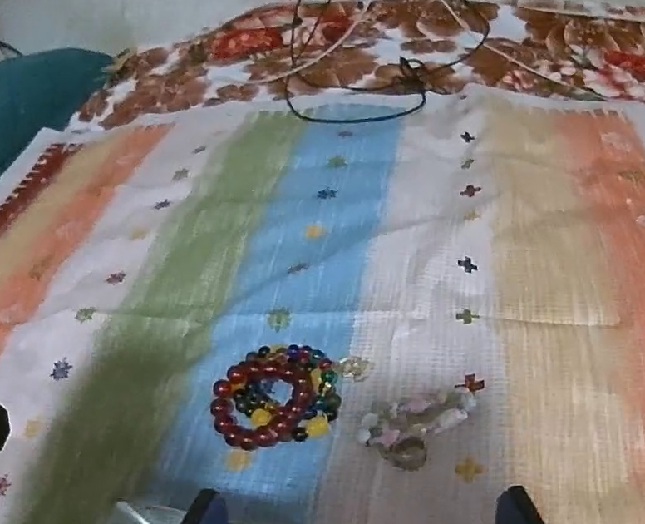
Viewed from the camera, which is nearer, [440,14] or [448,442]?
[448,442]

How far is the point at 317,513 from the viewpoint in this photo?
0.263 metres

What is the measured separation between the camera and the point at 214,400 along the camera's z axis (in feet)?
1.102

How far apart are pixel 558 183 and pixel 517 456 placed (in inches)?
12.29

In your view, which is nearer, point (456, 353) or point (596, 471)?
point (596, 471)

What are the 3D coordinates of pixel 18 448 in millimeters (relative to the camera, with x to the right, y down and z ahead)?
(-242, 130, 331)

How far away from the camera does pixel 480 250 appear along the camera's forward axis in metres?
0.403

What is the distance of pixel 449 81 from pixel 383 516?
24.14 inches

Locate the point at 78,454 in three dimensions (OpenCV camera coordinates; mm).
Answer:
(-179, 128, 320)

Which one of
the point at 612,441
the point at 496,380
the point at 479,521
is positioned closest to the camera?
the point at 479,521

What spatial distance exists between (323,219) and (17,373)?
315mm

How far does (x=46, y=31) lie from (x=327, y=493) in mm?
1225

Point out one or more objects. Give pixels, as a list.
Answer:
- ring (414, 427)

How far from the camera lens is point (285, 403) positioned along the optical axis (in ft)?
1.070

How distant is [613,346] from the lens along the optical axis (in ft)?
1.017

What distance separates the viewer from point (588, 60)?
0.677 metres

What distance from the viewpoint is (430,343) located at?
340 mm

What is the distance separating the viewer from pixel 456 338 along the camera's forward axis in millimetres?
339
